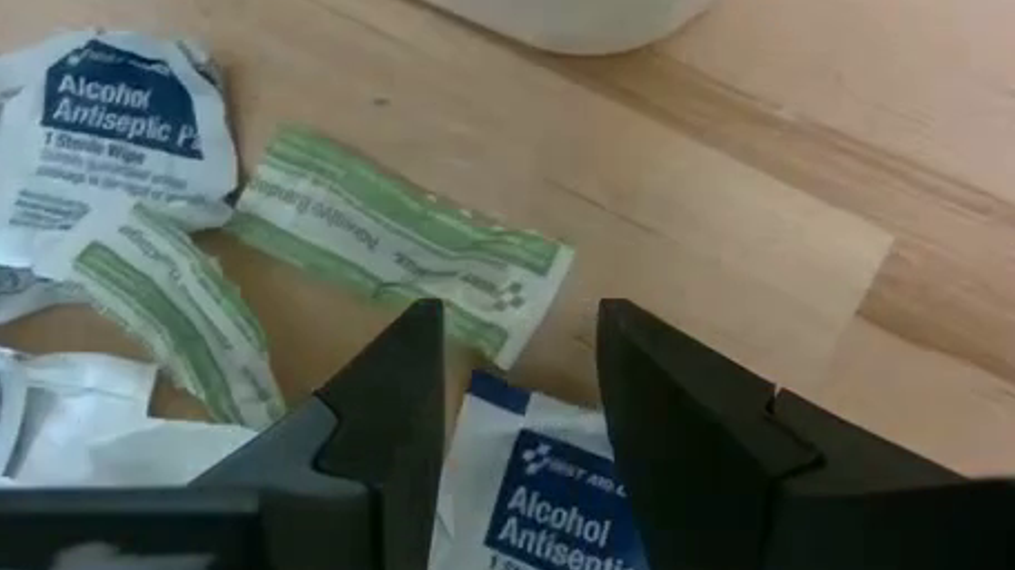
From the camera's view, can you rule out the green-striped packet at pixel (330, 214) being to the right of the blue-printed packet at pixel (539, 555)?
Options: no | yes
yes
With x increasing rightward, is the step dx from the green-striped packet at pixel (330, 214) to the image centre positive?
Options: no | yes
yes
